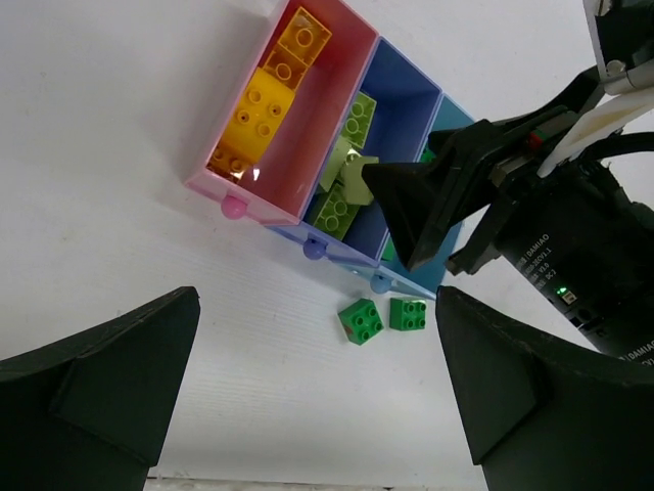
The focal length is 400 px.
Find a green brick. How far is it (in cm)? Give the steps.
Pixel: (362, 322)
Opposite edges: (345, 332), (377, 311)
Size in pixels = sqrt((377 - 345)**2 + (332 - 311)**2) = 38 px
Physical size ~ 3.6 cm
Distance = focal length * physical size / size in pixels = 400 * 3.6 / 38 = 37.9 cm
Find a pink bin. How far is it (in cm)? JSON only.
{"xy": [273, 193], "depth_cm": 34.5}
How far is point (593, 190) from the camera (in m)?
0.17
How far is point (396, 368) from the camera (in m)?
0.42
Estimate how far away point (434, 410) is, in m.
0.45
